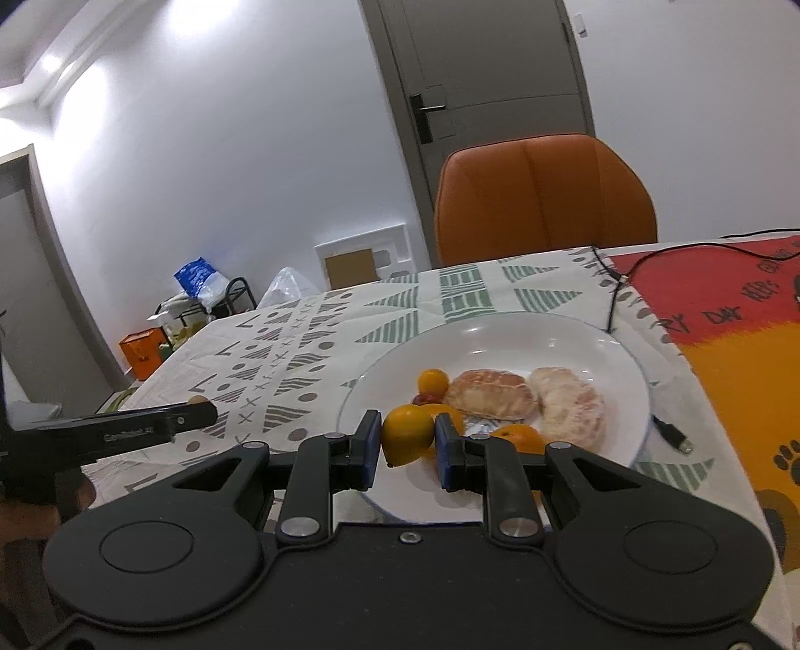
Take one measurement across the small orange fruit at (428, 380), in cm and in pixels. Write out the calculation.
Actual size ≈ 2.5 cm
Opposite edges: (417, 377), (448, 386)
Size in the image = sqrt((448 - 417)^2 + (386 - 377)^2) = 32 px
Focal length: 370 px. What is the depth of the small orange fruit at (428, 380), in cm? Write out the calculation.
Distance = focal length * actual size / size in the image = 370 * 2.5 / 32 = 28.9 cm
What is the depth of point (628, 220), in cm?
65.5
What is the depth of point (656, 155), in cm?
95.4
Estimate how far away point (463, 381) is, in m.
0.276
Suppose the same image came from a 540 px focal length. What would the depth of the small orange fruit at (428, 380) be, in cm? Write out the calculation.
Distance = focal length * actual size / size in the image = 540 * 2.5 / 32 = 42.2 cm
